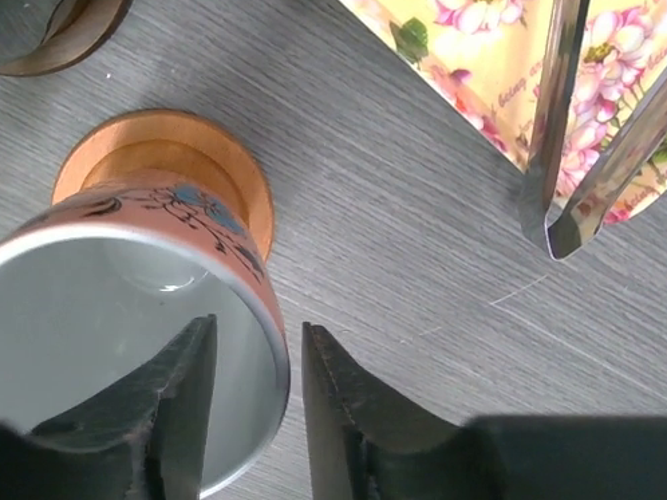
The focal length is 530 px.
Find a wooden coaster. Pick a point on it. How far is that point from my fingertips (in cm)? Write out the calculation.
Where the fingertips would meet: pixel (256, 332), depth ≈ 14.9 cm
Wooden coaster: pixel (166, 141), depth ≈ 20.1 cm
Forward = object depth - fingertip depth = 20.1 - 14.9 = 5.2 cm
Right of the fingertips ≈ -3.5 cm
Down from the fingertips ≈ -6.7 cm
Distance = √(forward² + right² + down²) = √(5.2² + (-3.5)² + (-6.7)²) = 9.2 cm
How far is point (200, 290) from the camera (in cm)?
20.9
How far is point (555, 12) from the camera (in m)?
0.18
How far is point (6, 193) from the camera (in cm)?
21.2
